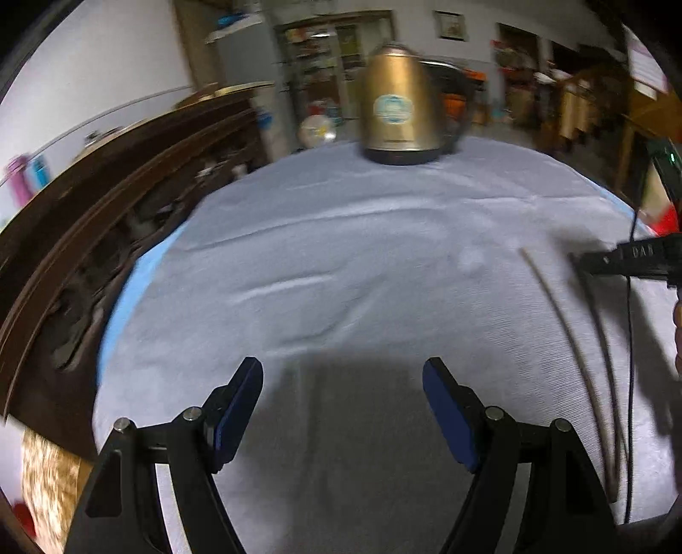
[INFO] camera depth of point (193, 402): 0.15 m.
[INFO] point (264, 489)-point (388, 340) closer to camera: Point (264, 489).
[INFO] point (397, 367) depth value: 0.15 m.
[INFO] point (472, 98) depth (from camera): 0.30 m.
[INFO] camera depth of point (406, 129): 0.34 m.
